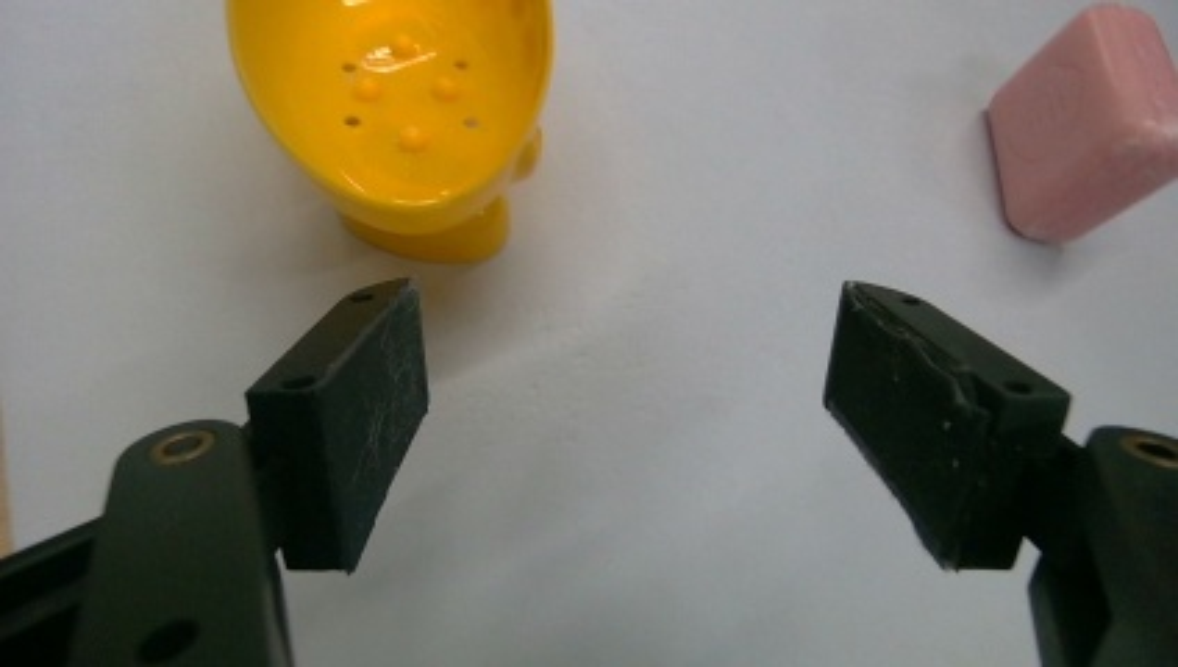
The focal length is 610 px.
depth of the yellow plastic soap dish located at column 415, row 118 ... 165 mm
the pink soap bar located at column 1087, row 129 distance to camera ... 203 mm
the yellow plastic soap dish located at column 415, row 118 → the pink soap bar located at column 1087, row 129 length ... 221 mm
